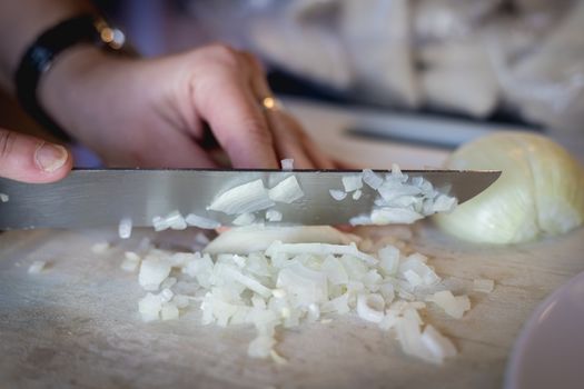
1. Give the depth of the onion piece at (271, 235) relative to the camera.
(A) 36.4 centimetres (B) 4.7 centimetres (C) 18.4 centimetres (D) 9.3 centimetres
(A) 36.4 centimetres
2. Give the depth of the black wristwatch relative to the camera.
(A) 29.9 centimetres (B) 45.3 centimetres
(B) 45.3 centimetres
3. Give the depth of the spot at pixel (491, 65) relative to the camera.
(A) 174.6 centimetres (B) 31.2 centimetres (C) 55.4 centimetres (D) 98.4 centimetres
(C) 55.4 centimetres
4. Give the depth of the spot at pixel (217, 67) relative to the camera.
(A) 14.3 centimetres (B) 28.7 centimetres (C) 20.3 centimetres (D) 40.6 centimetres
(D) 40.6 centimetres
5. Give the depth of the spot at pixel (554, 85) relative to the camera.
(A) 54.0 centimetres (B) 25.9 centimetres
(A) 54.0 centimetres
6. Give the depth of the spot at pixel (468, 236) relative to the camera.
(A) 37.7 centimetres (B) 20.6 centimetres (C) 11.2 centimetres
(A) 37.7 centimetres
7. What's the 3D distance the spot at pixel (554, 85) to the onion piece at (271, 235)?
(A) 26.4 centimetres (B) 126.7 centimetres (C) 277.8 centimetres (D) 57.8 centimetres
(A) 26.4 centimetres
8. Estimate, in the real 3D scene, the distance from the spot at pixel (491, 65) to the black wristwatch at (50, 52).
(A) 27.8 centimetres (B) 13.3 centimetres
(A) 27.8 centimetres
